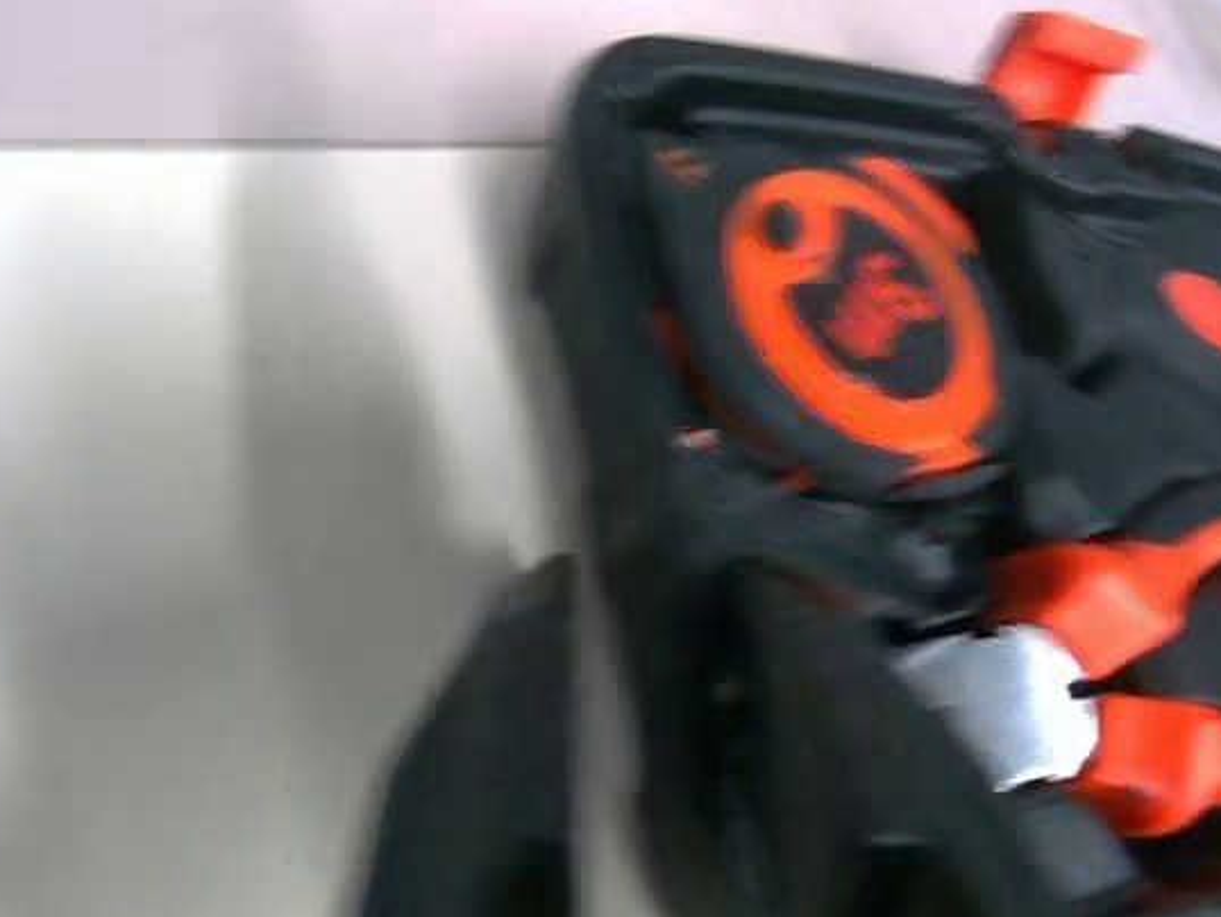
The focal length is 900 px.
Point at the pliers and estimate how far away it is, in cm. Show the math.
Location: (1026, 695)
Edge pixels: (1094, 540), (1181, 829)
Size in pixels = sqrt((1181 - 1094)**2 + (829 - 540)**2) = 302 px
Physical size ~ 3.9 cm
Distance = focal length * physical size / size in pixels = 900 * 3.9 / 302 = 11.6 cm
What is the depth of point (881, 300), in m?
0.121
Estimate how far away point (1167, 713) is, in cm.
11.8
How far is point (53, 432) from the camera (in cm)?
10.4
